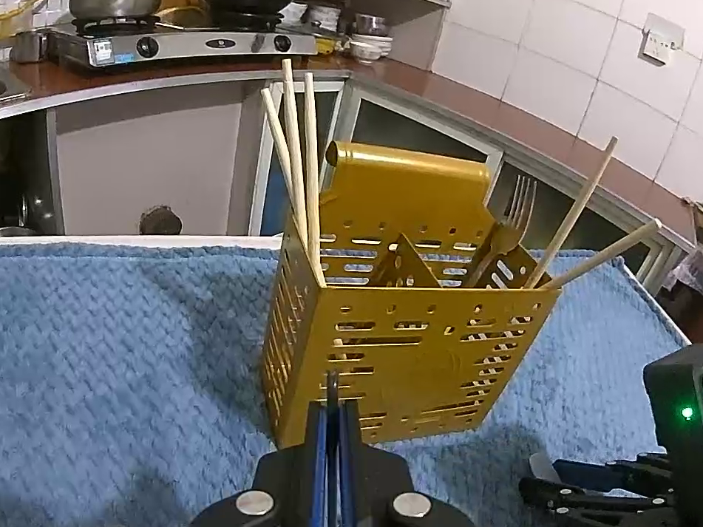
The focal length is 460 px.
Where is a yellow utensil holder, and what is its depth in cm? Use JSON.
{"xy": [427, 354], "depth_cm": 24.4}
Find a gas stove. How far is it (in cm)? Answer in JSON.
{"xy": [99, 43], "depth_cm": 76.8}
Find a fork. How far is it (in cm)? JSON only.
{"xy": [509, 230], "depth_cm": 28.7}
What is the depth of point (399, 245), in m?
0.285
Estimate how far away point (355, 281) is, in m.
0.298
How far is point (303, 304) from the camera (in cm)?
21.8
